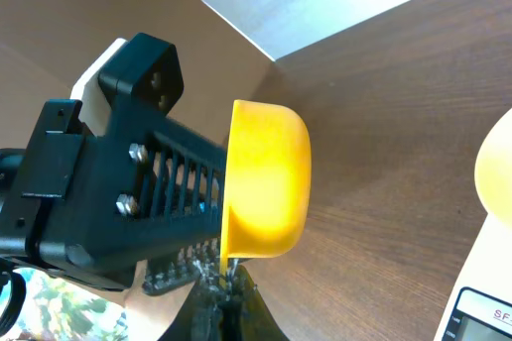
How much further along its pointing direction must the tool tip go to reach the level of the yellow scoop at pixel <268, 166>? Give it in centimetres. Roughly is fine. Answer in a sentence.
The along-axis distance from the fingertips to the yellow scoop at pixel <268, 166> works out to 2 centimetres.

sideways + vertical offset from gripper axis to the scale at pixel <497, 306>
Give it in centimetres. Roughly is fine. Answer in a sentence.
To line the gripper up with the scale at pixel <497, 306> in its own frame, it should move 17 centimetres right and 10 centimetres down.

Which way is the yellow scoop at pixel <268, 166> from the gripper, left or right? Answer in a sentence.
The yellow scoop at pixel <268, 166> is positioned to the gripper's right.

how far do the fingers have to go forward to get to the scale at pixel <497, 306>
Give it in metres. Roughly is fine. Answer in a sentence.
Depth-wise, along the approach, the scale at pixel <497, 306> lies in front of the fingers by 0.08 metres.

